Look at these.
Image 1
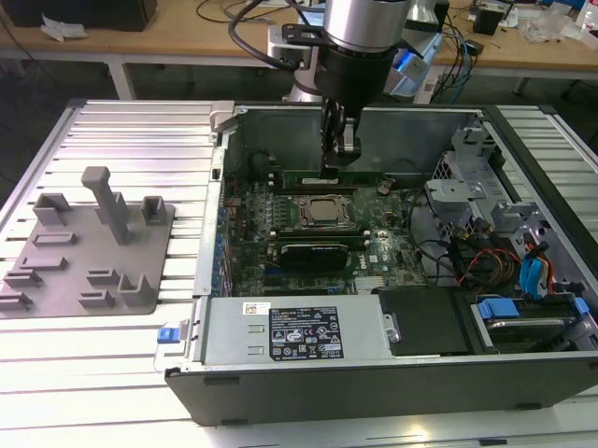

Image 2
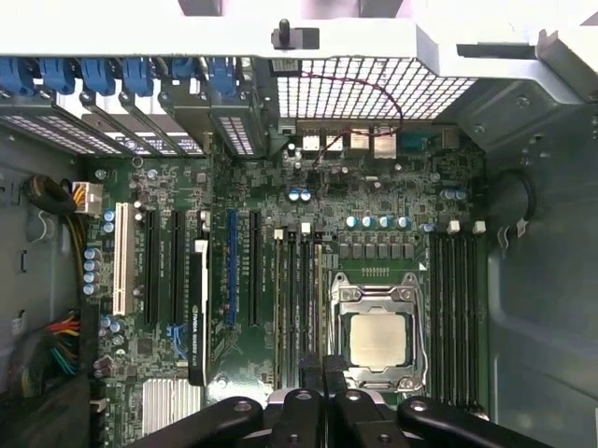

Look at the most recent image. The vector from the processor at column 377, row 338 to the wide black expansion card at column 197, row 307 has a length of 143 millimetres.
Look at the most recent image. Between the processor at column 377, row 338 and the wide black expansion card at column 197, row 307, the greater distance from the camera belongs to the processor.
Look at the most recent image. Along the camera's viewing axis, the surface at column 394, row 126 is 276 millimetres out.
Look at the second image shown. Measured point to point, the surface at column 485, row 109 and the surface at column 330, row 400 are 194 millimetres apart.
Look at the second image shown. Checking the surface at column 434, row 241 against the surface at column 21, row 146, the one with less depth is the surface at column 21, row 146.
